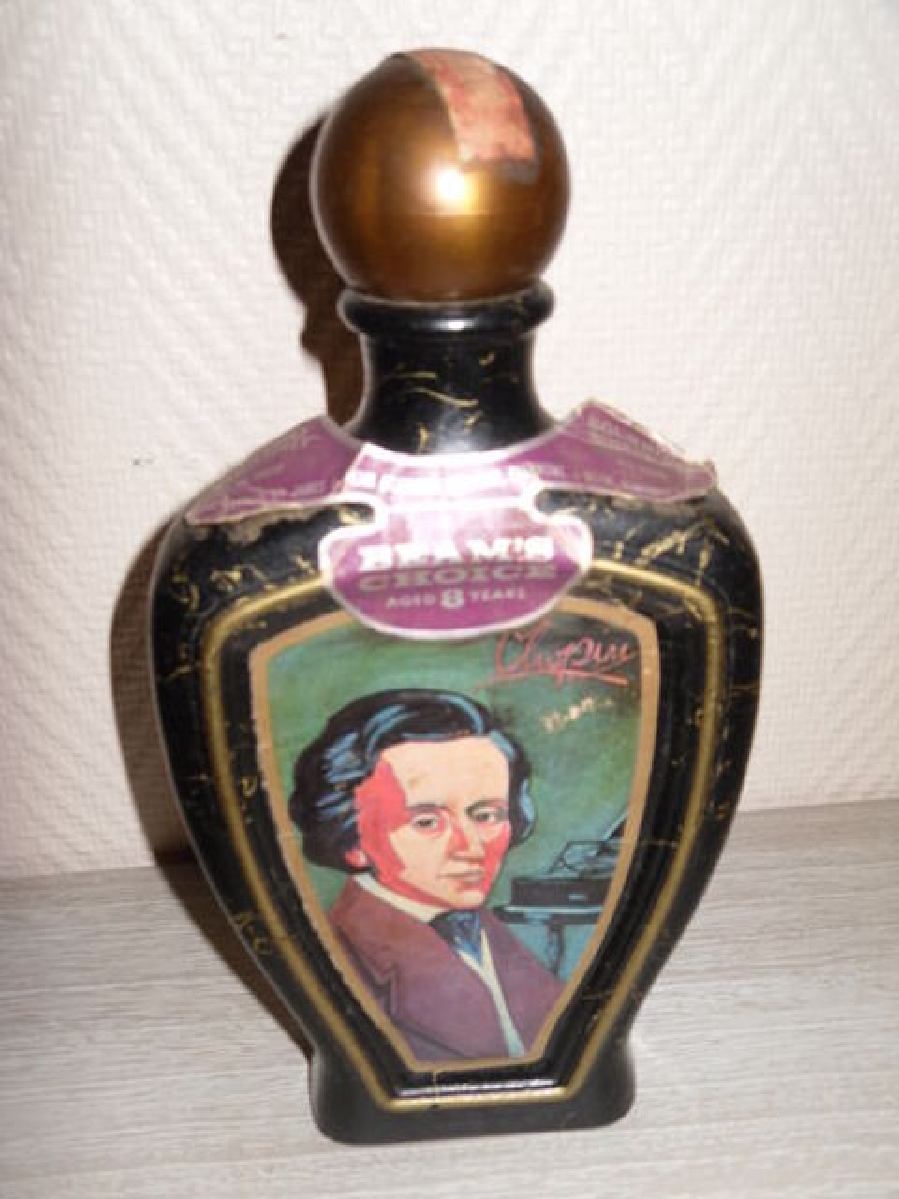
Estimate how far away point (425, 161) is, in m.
0.222
